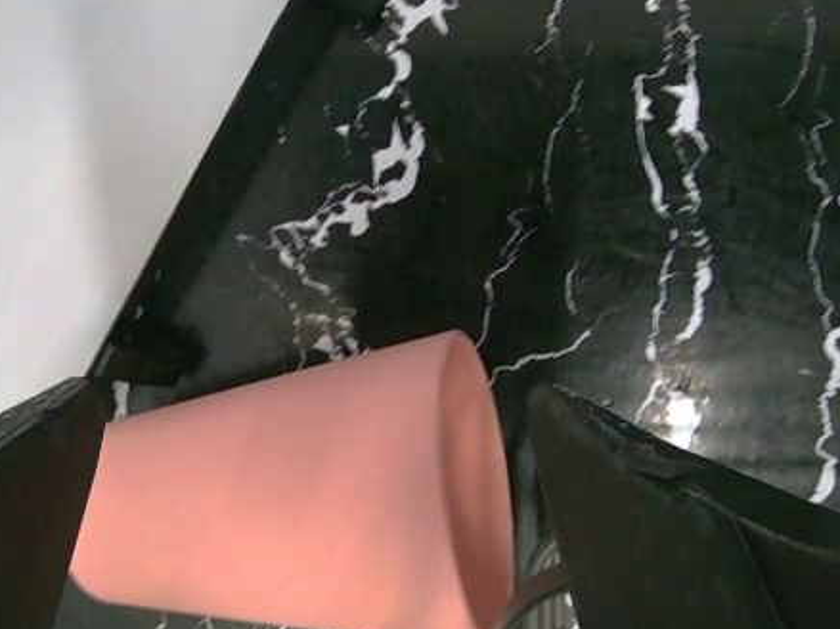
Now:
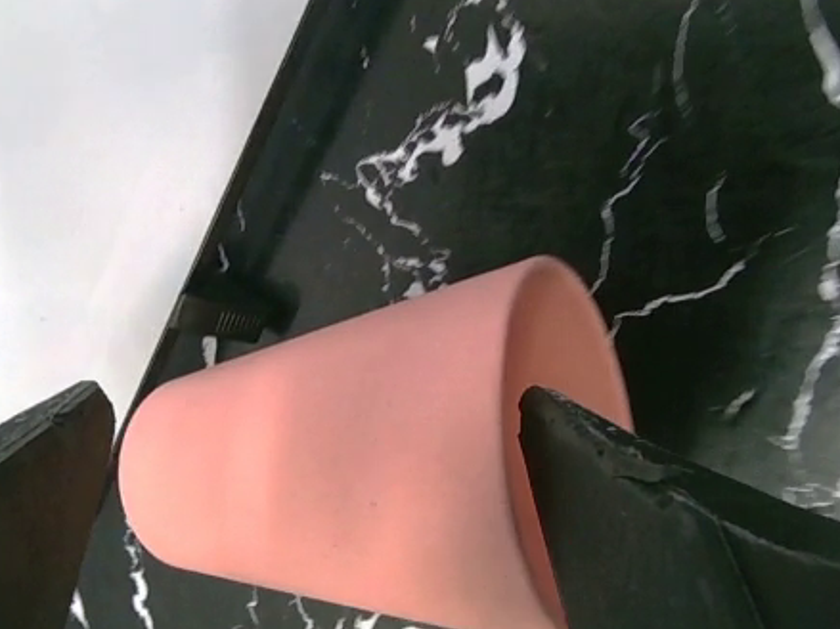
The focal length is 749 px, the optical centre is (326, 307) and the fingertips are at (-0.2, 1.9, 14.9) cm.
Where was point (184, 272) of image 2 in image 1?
[107, 324]
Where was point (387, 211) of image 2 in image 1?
[299, 272]
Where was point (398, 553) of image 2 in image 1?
[350, 573]
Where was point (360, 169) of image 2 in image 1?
[275, 233]
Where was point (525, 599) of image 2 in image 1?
[456, 605]
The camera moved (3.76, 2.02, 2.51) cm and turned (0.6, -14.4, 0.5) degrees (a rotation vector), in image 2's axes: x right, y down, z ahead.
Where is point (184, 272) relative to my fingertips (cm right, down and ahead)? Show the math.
Match in image 1: (107, 324)
Lens distortion: small
Without the rotation = (107, 324) rotated by (-0.6, 14.4, -0.5) degrees = (301, 332)
Shift in x = 301 − 184 = 117 px
Pixels from centre = 301 − 326 = -25 px
Depth = (focal length × move right − pixels from centre × move ahead) ÷ shift = (749 × 3.76 − (-25) × 2.51) ÷ 117 = (2816.24 − (-62.75)) ÷ 117 = 2878.99 ÷ 117 = 24.6 cm
Right of the camera = (x − centre x) × depth ÷ focal length = (184 − 326) × 24.6 ÷ 749 = -4.7 cm
Down from the camera = (y − centre y) × depth ÷ focal length = (272 − 307) × 24.6 ÷ 749 = -1.1 cm
Offset = (right, down, depth) − fingertips = (-4.7, -1.1, 24.6) − (-0.2, 1.9, 14.9) = (-4.5, -3.0, 9.7) cm
Would the fingertips close on that exact spot? no
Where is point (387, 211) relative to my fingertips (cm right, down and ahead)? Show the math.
Match in image 1: (299, 272)
Lens distortion: small
Without the rotation = (299, 272) rotated by (-0.6, 14.4, -0.5) degrees = (489, 279)
Shift in x = 489 − 387 = 102 px
Pixels from centre = 489 − 326 = 163 px
Depth = (focal length × move right − pixels from centre × move ahead) ÷ shift = (749 × 3.76 − 163 × 2.51) ÷ 102 = (2816.24 − 409.13) ÷ 102 = 2407.11 ÷ 102 = 23.6 cm
Right of the camera = (x − centre x) × depth ÷ focal length = (387 − 326) × 23.6 ÷ 749 = 1.9 cm
Down from the camera = (y − centre y) × depth ÷ focal length = (211 − 307) × 23.6 ÷ 749 = -3.0 cm
Offset = (right, down, depth) − fingertips = (1.9, -3.0, 23.6) − (-0.2, 1.9, 14.9) = (2.1, -4.9, 8.7) cm
Would the fingertips close on that exact spot? no
